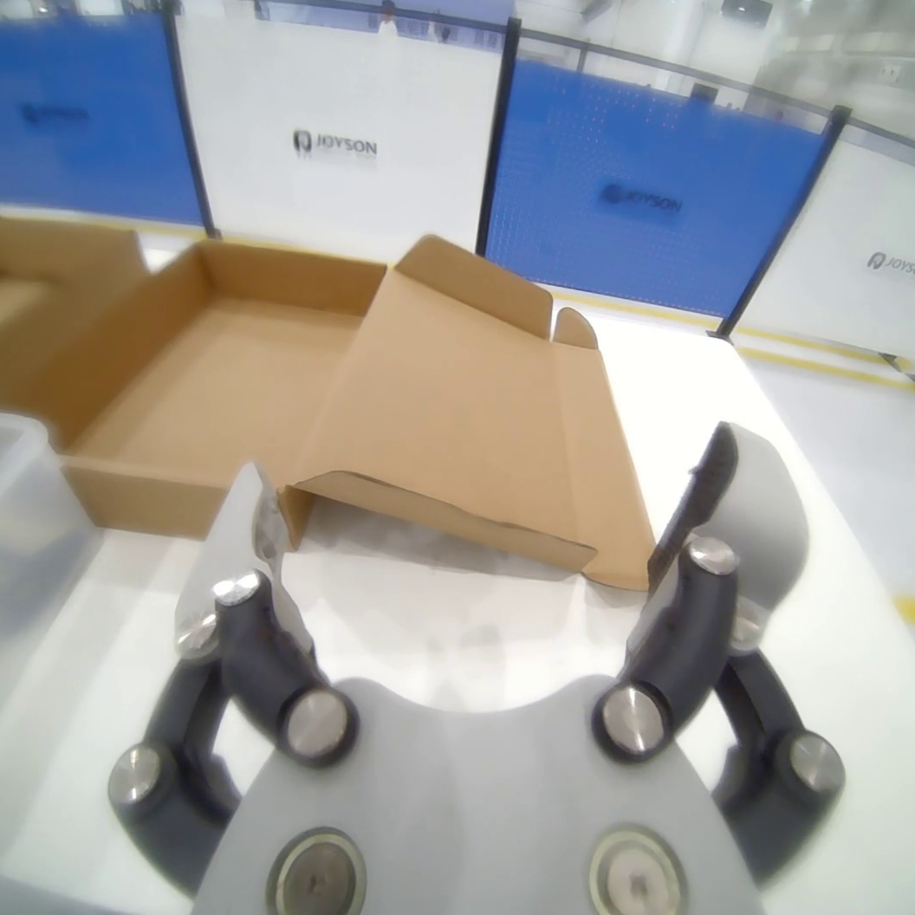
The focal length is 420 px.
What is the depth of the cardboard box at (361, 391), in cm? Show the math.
Actual size ≈ 48.5 cm
Opposite edges: (54, 356), (618, 422)
Size in pixels = sqrt((618 - 54)^2 + (422 - 356)^2) = 568 px
Depth = focal length * actual size / size in pixels = 420 * 48.5 / 568 = 35.9 cm
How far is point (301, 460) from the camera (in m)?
0.257
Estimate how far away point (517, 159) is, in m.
1.928
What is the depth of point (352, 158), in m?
1.983
